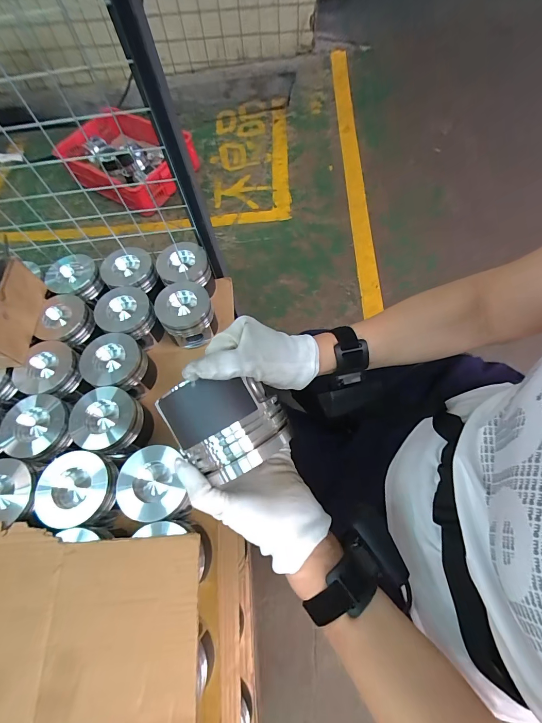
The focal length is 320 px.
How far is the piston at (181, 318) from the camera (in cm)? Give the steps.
Endpoints: (172, 284), (202, 345)
True size ≈ 15.0 cm
Size in the image = √((202 - 172)² + (345 - 284)²) = 68 px
Distance from the camera = focal length × true size / size in the image = 320 × 15.0 / 68 = 70.6 cm
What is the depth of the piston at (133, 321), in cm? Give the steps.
Endpoints: (96, 304), (163, 332)
True size ≈ 15.8 cm
Size in the image = √((163 - 96)² + (332 - 304)²) = 73 px
Distance from the camera = focal length × true size / size in the image = 320 × 15.8 / 73 = 69.3 cm
